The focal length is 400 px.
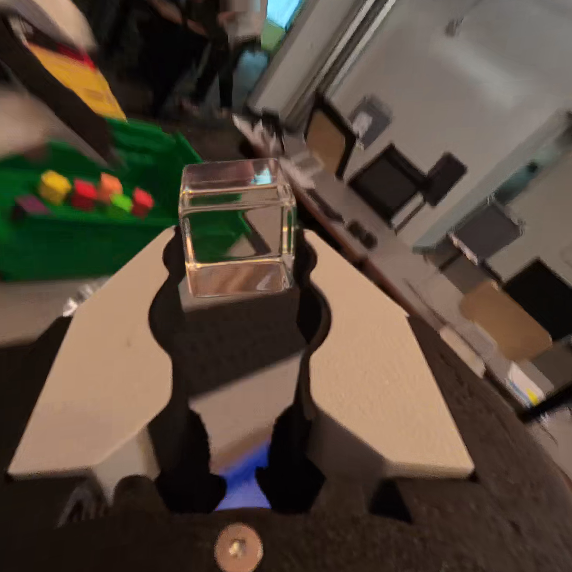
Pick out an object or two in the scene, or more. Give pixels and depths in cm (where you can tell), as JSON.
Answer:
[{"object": "clear cube", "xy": [238, 226]}, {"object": "green bin", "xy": [58, 236], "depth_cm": 34.4}]

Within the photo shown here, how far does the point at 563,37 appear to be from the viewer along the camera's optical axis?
3957 mm

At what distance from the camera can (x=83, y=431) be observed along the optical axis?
0.065m

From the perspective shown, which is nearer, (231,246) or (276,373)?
(231,246)

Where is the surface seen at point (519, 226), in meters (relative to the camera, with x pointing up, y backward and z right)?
(0.326, -2.287, 1.236)

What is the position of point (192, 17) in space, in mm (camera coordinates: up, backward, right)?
(2044, -2912, -723)

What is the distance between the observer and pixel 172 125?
11.506 ft

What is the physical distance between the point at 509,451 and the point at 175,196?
593 mm

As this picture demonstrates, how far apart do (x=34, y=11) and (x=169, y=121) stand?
150.76 inches

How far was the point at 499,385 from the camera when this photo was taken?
180.2cm

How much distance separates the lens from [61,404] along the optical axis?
6.9 centimetres

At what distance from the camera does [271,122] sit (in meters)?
2.384

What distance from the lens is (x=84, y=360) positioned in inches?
3.07

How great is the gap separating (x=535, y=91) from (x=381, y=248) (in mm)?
3177

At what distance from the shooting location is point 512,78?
421.5 centimetres

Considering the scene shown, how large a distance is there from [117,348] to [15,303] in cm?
35.4
